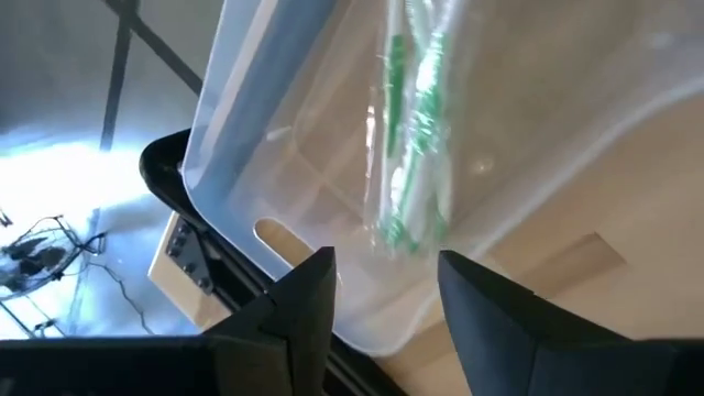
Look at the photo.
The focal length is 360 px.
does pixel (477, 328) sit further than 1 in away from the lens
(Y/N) Y
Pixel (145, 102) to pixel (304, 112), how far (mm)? ~1640 mm
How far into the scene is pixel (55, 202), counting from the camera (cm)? ~242.0 cm
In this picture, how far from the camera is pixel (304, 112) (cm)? ~23.0 cm
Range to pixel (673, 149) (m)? ~0.154 m
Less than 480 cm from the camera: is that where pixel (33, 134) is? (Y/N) Y
